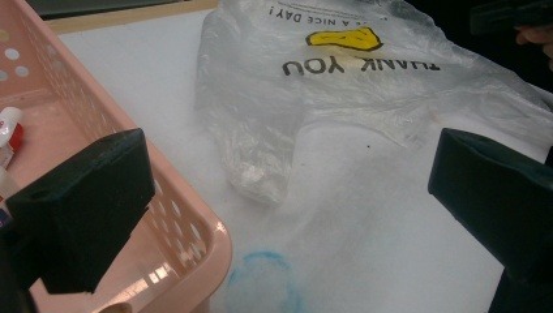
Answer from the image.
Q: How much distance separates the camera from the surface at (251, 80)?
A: The photo places the surface at (251, 80) at a depth of 13in.
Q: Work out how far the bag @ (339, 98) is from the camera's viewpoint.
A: The bag @ (339, 98) is at a depth of 13in.
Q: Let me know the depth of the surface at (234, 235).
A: Along the camera's viewing axis, the surface at (234, 235) is 8in out.
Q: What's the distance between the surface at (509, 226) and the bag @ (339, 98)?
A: Between the surface at (509, 226) and the bag @ (339, 98), the distance is 11in.
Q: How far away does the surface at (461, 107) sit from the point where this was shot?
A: The surface at (461, 107) has a depth from the camera of 14in.
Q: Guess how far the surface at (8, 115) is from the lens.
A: From where the picture was taken, the surface at (8, 115) is about 8in away.
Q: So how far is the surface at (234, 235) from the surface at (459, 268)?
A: Going straight from the surface at (234, 235) to the surface at (459, 268) covers 6in.
